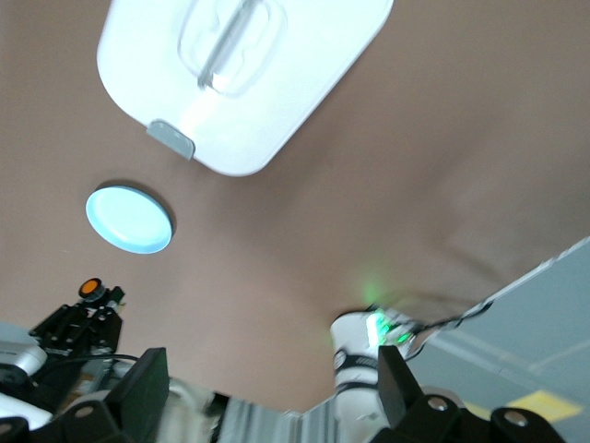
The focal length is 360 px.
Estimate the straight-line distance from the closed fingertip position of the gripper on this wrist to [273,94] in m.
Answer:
0.34

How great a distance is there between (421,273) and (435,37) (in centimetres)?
50.0

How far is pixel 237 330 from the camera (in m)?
1.04

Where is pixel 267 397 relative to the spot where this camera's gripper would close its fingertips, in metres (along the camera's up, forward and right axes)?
(-0.589, 1.159, -0.098)

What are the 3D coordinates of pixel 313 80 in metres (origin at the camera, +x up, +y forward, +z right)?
(0.165, 0.412, 0.020)

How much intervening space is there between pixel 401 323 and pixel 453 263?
22.2 cm

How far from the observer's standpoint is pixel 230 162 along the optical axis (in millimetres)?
492

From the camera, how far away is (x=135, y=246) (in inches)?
32.71

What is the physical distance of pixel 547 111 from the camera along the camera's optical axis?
0.55 metres

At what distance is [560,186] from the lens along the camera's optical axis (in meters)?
0.64

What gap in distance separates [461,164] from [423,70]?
0.19 m

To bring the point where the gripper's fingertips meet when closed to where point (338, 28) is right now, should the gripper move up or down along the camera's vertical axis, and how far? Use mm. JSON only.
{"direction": "up", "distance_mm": 266}

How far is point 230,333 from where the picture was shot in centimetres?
105.6

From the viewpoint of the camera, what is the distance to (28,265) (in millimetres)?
934

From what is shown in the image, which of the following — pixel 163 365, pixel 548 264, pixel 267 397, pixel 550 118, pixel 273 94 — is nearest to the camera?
pixel 163 365

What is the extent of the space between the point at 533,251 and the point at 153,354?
81.7 centimetres

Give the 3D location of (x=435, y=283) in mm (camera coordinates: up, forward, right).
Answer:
(-142, 833, 325)

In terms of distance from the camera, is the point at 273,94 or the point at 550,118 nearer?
the point at 273,94

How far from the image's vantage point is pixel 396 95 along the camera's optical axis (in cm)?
56.1

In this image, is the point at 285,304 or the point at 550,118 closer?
the point at 550,118

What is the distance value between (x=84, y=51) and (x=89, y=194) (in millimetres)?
303

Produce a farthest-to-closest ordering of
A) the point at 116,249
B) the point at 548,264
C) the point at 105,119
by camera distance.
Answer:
1. the point at 116,249
2. the point at 548,264
3. the point at 105,119

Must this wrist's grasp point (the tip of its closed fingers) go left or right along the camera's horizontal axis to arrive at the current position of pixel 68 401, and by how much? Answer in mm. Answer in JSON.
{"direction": "left", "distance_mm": 312}

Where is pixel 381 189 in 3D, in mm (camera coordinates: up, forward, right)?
(63, 677, 160)

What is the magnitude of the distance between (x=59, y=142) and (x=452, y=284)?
882mm

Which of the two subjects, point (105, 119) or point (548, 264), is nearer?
point (105, 119)

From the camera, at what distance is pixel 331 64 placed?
0.40m
